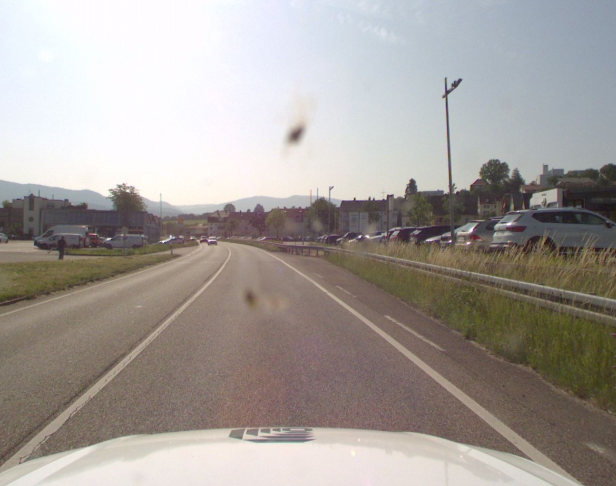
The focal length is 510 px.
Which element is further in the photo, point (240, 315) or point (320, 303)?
point (320, 303)

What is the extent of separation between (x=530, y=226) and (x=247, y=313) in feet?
29.6

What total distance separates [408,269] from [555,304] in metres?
7.62

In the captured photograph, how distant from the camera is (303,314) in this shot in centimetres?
1011

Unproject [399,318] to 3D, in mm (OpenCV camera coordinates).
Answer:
(1640, 1383, 9688)

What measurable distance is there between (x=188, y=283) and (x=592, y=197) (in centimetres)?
3656

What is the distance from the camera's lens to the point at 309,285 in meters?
16.3

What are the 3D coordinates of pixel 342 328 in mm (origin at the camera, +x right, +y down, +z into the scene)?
(527, 1404, 8650)

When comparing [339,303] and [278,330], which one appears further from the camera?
[339,303]

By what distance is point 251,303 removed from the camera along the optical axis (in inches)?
465

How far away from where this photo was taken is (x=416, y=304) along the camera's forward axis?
37.1 feet

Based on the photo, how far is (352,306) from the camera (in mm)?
11352

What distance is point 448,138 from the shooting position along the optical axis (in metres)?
17.5

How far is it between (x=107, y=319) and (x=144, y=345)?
2.98 meters

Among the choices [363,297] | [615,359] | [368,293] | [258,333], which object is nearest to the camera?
[615,359]

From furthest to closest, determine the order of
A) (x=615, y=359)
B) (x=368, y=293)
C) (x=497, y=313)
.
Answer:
(x=368, y=293)
(x=497, y=313)
(x=615, y=359)

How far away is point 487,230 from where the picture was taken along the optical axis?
18.1m

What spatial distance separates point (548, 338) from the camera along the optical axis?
6247mm

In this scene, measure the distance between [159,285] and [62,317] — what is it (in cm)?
697

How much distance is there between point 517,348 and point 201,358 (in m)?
3.95

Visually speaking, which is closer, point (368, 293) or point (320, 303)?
point (320, 303)

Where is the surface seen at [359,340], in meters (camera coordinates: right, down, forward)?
(0.71, 1.42, 7.65)

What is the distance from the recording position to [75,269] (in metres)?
21.2
